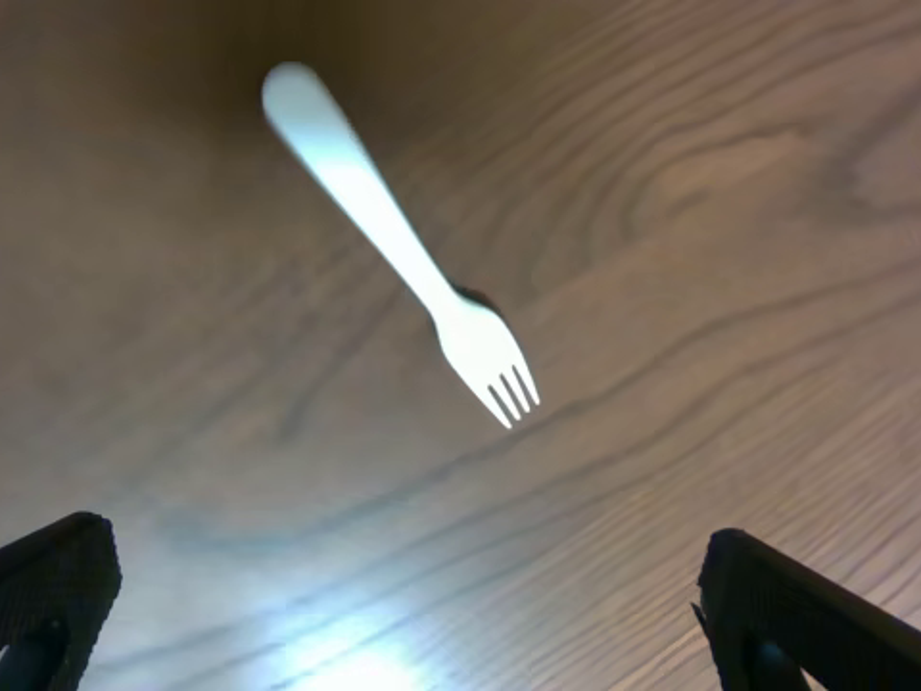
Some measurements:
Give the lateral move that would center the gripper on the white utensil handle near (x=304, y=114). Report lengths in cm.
Left by 4 cm

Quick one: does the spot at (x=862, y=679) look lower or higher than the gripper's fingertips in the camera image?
Lower

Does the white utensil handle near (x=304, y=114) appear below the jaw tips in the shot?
No

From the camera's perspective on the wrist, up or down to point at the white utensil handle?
Up

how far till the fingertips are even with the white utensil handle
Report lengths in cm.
About 17 cm

